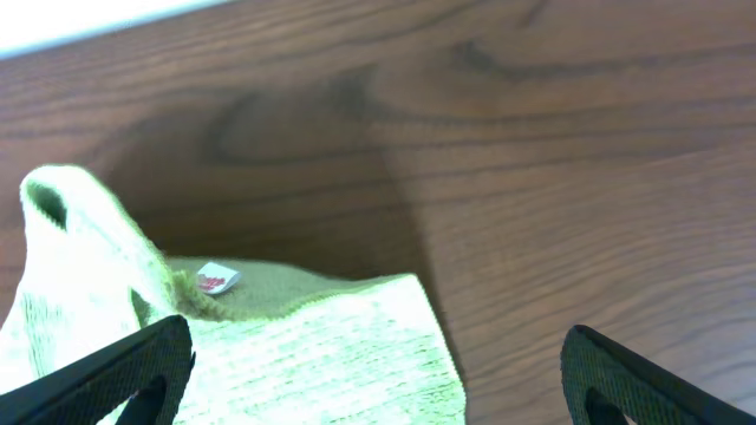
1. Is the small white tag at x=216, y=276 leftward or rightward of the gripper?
The side of the gripper that the small white tag at x=216, y=276 is on is the left.
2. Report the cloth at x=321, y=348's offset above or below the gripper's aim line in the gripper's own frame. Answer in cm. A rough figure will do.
The up/down move of the end effector in its own frame that lines it up with the cloth at x=321, y=348 is 10 centimeters down.
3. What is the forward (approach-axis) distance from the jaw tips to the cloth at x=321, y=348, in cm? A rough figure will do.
Ignoring sideways offset, the cloth at x=321, y=348 is ahead of the fingertips along the tool axis by 10 centimeters.
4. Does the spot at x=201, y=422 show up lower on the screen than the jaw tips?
Yes.
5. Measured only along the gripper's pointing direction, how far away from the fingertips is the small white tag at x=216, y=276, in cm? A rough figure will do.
Only counting the approach direction, the small white tag at x=216, y=276 is forward of the fingertip plane by 11 centimeters.
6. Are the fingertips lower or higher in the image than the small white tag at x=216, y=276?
The fingertips are lower in the image.
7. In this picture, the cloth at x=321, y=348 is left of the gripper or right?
To line up with the cloth at x=321, y=348, the gripper must shift left.
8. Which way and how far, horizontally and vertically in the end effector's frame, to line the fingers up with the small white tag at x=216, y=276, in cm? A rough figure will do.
Aligning the claw with the small white tag at x=216, y=276 in the end effector's frame takes 9 centimeters left and 6 centimeters down.
